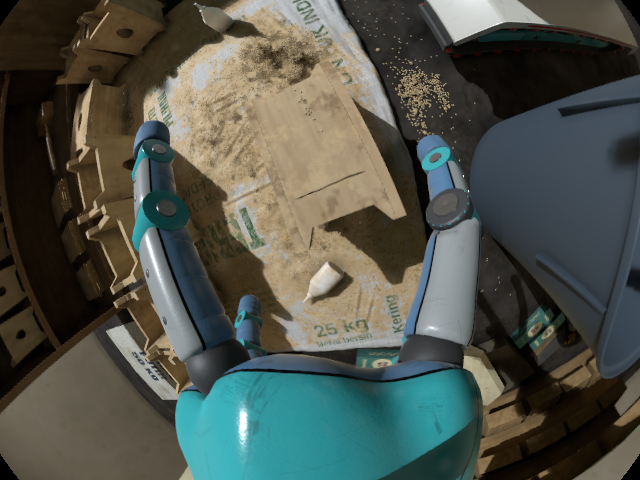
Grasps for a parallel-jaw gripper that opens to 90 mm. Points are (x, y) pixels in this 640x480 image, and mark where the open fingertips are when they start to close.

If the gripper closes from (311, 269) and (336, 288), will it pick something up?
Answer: Yes

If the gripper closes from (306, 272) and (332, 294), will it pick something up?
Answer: Yes

